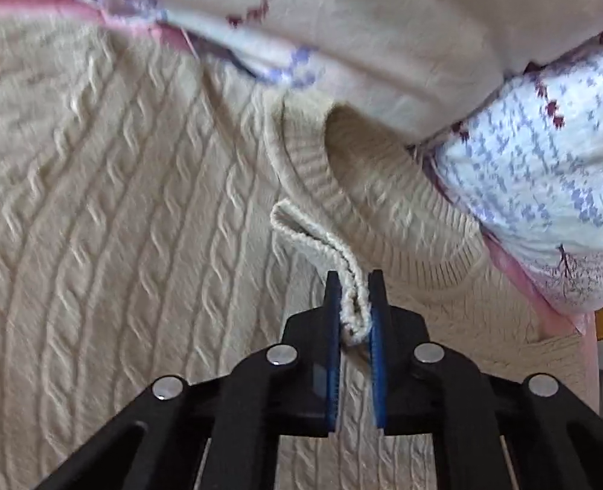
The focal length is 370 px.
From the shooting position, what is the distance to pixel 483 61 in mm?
173

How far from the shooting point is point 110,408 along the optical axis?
11.7 cm

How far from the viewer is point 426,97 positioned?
0.183 metres

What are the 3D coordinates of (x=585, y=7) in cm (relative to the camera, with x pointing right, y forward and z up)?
(15.1, 12.5, 12.5)

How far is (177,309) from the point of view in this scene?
14.5cm

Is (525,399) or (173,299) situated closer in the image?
(525,399)

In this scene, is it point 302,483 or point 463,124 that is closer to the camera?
point 302,483

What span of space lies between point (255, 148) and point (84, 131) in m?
0.088

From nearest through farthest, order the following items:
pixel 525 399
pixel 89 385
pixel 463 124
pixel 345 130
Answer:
pixel 525 399 → pixel 89 385 → pixel 345 130 → pixel 463 124

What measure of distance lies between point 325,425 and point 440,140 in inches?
8.60

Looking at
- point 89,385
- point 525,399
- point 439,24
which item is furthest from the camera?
point 439,24

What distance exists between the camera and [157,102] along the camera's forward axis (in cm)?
15.6

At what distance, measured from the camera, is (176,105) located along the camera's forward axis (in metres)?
0.162

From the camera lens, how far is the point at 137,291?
137 millimetres

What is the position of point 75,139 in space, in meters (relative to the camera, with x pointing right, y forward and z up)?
(-0.096, 0.130, 0.039)

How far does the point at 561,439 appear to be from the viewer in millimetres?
47

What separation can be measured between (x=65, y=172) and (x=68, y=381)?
0.079 meters

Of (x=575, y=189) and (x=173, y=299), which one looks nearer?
(x=173, y=299)

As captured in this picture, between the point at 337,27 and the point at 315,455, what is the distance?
199 millimetres

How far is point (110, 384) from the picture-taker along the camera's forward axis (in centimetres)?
12.0

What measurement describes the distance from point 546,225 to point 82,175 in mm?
311

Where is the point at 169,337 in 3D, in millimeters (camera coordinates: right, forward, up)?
(-53, 140, -38)

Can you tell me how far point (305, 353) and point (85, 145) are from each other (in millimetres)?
120
